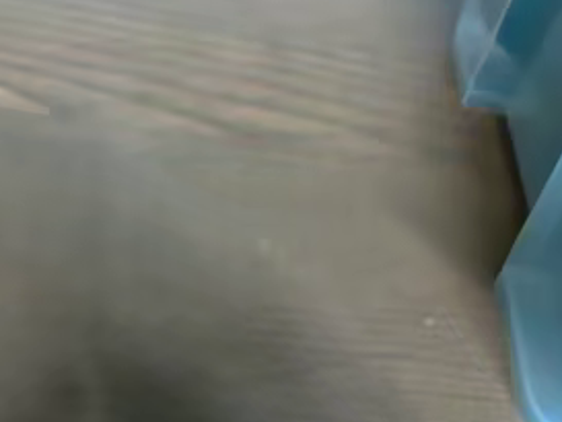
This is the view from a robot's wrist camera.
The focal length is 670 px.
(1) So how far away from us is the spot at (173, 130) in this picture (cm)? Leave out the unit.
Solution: 27.9
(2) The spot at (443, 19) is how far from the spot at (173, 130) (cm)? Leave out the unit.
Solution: 18.6
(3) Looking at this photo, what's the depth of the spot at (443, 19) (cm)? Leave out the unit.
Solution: 37.8
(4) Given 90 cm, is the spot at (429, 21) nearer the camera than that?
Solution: yes
